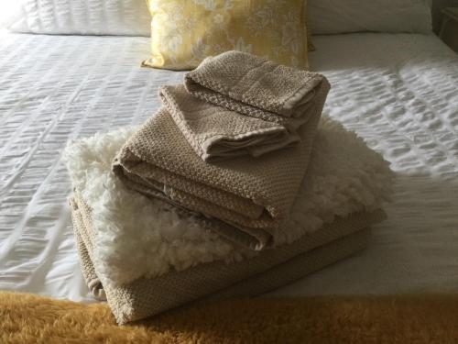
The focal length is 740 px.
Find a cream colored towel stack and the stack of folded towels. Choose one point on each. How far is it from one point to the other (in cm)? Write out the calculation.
Cream colored towel stack: pixel (229, 145), depth ≈ 97.0 cm
Stack of folded towels: pixel (223, 189), depth ≈ 94.3 cm
Offset across the image ≈ 5.8 cm
Depth offset = 97.0 - 94.3 = 2.7 cm
Distance = √(offset across the image² + depth offset²) = √(5.8² + 2.7²) = 6.4 cm
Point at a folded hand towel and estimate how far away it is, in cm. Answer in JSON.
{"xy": [215, 182], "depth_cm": 94.3}
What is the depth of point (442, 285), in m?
1.020
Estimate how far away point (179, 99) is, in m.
1.085
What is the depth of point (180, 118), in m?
1.040
